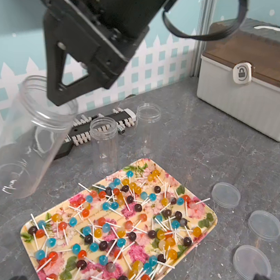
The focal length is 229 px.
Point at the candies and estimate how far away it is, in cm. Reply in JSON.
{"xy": [114, 242], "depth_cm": 38.2}
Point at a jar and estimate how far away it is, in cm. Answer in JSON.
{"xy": [19, 146], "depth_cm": 21.1}
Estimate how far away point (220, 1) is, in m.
0.800
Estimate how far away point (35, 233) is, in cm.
38.6
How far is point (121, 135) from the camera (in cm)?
61.6
